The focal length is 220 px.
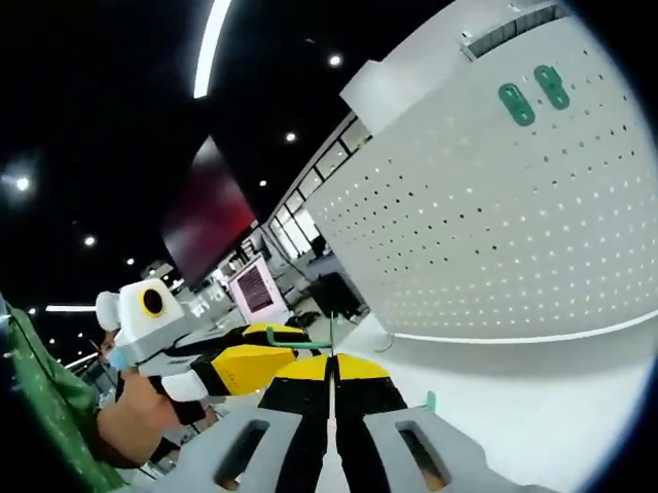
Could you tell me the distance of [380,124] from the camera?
232.0 cm

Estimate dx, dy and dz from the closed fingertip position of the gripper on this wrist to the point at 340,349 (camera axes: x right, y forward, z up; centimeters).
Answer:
(1.2, 44.4, -21.4)

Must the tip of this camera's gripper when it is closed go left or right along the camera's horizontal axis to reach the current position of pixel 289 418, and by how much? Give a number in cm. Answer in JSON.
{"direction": "left", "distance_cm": 2.5}

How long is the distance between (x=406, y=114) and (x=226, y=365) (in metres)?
0.287

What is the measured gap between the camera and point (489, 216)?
0.653 ft

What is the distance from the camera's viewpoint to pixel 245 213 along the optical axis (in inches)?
23.03

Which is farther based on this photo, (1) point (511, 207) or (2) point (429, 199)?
(2) point (429, 199)

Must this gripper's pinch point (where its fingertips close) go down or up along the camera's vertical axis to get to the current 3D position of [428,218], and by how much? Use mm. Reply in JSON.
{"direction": "up", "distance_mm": 103}

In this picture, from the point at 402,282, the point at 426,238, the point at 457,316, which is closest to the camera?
the point at 426,238

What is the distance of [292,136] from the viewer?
3415 mm

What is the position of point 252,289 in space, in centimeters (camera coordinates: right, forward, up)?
(-32.0, 82.1, -13.9)

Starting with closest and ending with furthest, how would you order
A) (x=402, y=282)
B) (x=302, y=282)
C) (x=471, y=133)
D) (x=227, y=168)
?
1. (x=471, y=133)
2. (x=402, y=282)
3. (x=227, y=168)
4. (x=302, y=282)

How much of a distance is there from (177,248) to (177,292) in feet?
17.915

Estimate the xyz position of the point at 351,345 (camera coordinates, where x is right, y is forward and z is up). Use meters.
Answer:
(0.051, 0.561, -0.252)

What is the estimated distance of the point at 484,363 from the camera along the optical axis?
25.0cm

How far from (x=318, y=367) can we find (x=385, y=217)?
26.7 centimetres

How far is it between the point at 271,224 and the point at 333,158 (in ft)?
10.681

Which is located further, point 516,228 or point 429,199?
point 429,199

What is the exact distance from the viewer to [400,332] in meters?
0.458

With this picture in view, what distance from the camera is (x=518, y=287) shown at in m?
0.203

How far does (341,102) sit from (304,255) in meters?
3.817

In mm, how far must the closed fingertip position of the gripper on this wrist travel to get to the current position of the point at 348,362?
26

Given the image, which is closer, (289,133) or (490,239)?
(490,239)

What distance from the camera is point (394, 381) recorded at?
1.143 ft

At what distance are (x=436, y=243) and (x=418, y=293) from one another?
0.366 ft

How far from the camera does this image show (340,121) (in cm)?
349.3

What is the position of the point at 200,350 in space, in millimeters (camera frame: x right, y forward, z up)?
(-108, 142, -79)
